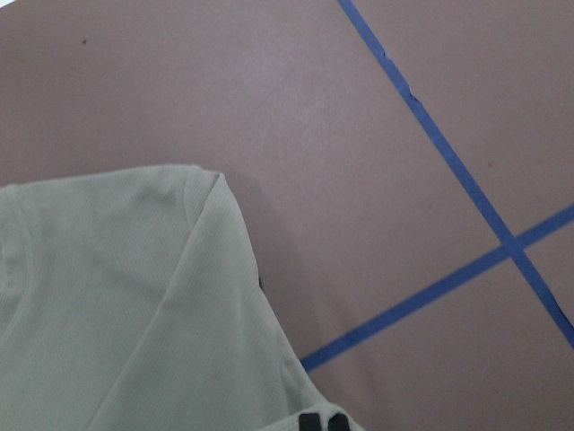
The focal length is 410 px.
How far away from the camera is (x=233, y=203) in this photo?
0.309 metres

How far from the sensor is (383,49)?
340mm

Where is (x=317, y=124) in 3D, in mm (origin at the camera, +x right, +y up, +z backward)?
(23, 71, -328)

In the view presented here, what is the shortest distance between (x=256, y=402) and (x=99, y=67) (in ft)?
0.984

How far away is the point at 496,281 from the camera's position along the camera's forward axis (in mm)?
286

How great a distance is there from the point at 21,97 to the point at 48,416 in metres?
0.259

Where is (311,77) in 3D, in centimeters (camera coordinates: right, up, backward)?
(1.9, 11.1, -33.9)

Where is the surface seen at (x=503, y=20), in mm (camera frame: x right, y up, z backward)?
(176, 158, -337)

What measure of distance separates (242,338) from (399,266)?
120 mm

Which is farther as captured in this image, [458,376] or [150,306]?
[150,306]

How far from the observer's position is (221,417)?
0.884 ft

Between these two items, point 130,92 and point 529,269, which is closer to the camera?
point 529,269

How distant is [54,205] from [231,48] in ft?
0.631

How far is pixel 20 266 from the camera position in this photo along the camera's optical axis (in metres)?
0.316

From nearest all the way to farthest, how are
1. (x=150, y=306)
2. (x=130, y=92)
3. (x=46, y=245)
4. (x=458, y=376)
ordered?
(x=458, y=376) → (x=150, y=306) → (x=46, y=245) → (x=130, y=92)

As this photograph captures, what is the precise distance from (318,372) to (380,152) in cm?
16.6

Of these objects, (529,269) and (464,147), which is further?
(464,147)

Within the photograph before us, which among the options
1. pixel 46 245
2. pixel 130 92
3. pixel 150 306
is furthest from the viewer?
pixel 130 92

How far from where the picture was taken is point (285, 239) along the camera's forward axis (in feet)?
1.003

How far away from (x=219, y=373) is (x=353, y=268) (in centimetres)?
11.6

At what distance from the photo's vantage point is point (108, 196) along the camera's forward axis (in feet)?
1.063

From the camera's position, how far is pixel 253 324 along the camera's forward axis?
11.02 inches

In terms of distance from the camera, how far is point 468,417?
0.873 feet
